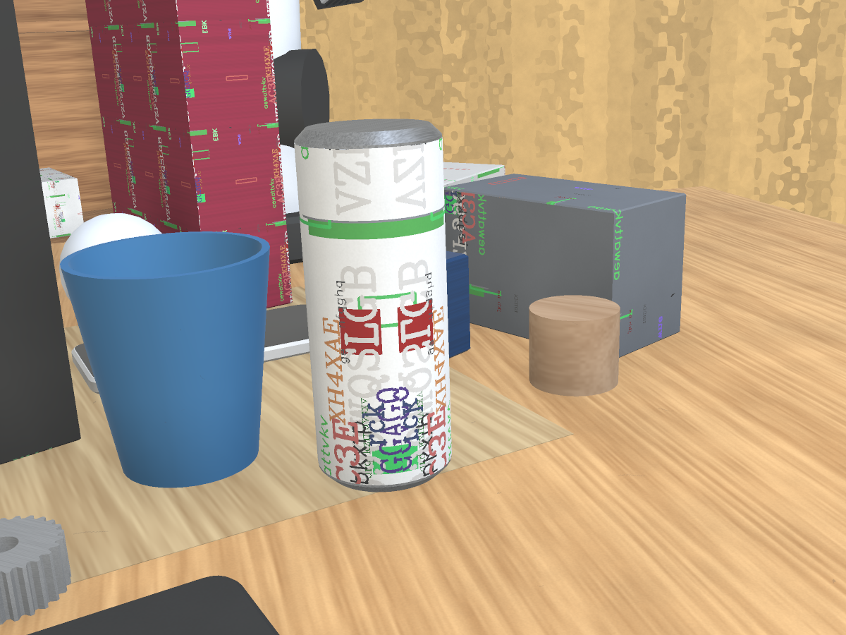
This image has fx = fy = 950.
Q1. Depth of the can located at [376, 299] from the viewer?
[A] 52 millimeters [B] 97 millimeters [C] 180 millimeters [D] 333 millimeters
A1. D

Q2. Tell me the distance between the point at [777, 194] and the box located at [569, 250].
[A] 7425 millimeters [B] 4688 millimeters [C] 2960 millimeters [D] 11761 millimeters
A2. C

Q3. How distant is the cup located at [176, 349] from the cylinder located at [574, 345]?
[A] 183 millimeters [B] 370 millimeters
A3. A

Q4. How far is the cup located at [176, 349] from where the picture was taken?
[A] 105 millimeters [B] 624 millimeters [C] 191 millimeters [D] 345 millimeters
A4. D

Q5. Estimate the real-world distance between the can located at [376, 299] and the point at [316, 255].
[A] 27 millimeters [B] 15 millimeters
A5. A

